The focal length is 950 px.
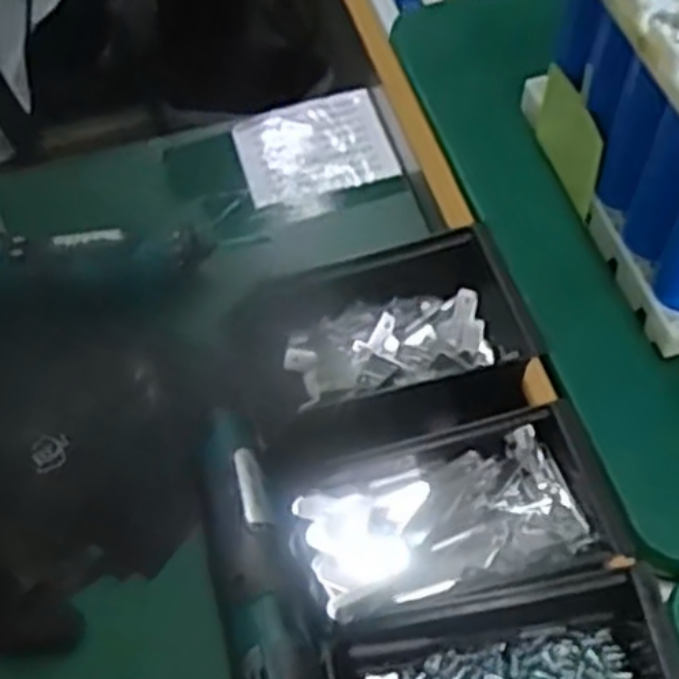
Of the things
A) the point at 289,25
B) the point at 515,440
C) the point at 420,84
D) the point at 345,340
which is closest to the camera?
the point at 515,440

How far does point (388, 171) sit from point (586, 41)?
0.194 metres

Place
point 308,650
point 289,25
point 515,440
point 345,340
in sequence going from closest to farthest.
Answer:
point 308,650, point 515,440, point 345,340, point 289,25

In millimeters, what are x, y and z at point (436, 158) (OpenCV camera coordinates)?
(69, -128, 704)

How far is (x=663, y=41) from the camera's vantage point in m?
0.519

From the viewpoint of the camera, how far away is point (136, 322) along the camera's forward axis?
64.0cm

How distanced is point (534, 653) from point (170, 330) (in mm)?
312

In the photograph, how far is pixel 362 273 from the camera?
623mm

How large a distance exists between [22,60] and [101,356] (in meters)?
0.493

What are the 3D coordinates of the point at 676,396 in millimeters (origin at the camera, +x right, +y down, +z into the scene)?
(232, 41, 657)

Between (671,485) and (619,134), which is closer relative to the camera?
(619,134)

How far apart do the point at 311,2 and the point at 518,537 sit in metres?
0.627

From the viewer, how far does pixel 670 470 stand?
656 millimetres

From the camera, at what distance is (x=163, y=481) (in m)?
0.599

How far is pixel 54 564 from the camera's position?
56.7cm

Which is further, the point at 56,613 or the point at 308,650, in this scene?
the point at 56,613

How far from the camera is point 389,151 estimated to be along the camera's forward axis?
0.772m

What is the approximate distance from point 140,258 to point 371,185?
196 millimetres

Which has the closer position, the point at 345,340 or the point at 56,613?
the point at 56,613

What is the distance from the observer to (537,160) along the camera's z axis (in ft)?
2.349

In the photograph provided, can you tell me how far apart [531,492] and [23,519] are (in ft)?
1.036

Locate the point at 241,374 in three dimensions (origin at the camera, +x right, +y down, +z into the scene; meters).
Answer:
(-0.064, 0.025, 0.616)

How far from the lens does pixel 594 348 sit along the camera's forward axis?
2.204 feet
